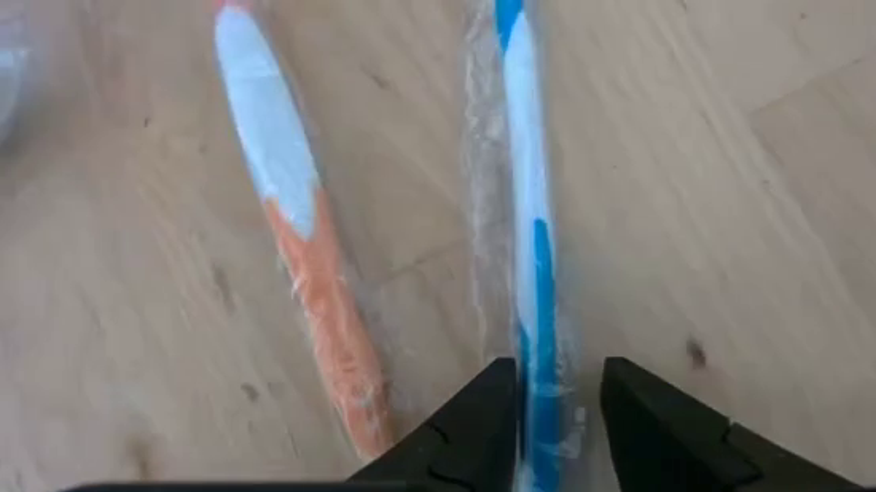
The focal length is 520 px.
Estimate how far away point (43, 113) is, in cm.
13.3
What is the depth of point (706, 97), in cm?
11.1
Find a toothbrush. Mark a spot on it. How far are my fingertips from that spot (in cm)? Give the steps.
Where the fingertips would meet: pixel (561, 377), depth: about 10.9 cm
Toothbrush: pixel (265, 113), depth: about 12.1 cm
Ahead = object depth - fingertip depth = 12.1 - 10.9 = 1.2 cm
Right of the fingertips: about -6.9 cm
Down from the fingertips: about -6.0 cm
Total distance = sqrt(ahead^2 + right^2 + down^2) = sqrt(1.2^2 + (-6.9)^2 + (-6.0)^2) = 9.2 cm
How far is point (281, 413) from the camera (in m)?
0.115
